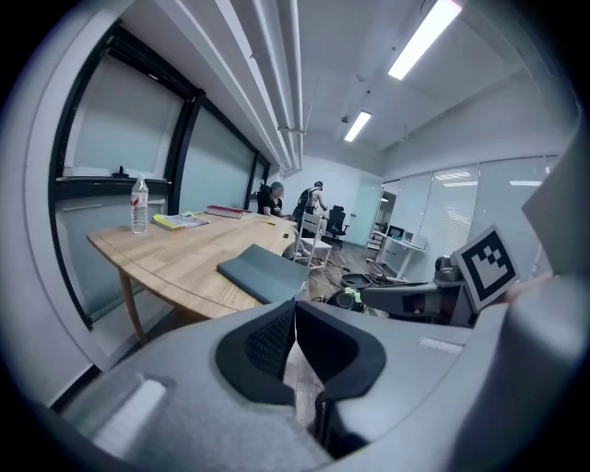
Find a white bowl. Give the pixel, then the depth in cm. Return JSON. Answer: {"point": null, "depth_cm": null}
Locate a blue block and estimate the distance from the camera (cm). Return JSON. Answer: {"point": null, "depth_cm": null}
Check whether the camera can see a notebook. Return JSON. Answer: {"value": true}
